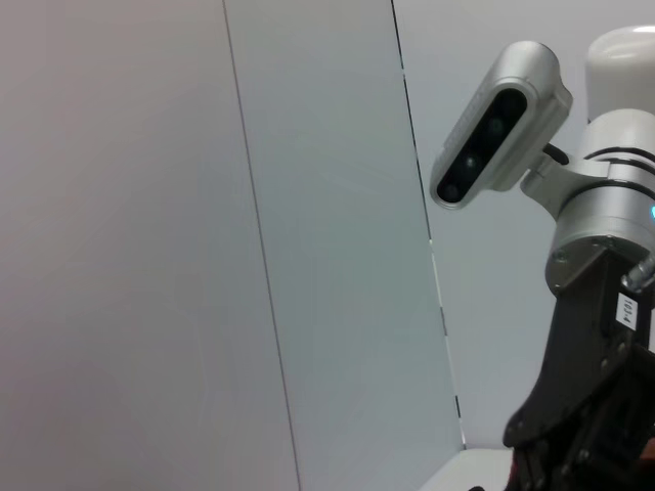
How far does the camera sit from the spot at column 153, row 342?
20.0 inches from the camera.
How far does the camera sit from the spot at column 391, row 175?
34.3 inches from the camera.
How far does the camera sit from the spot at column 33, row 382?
16.7 inches from the camera.
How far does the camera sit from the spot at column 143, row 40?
21.4 inches from the camera.
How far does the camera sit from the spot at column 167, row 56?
22.2 inches from the camera.
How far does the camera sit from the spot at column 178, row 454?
20.3 inches from the camera.
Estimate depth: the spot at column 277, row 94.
The spot at column 277, row 94 sits about 27.1 inches away.
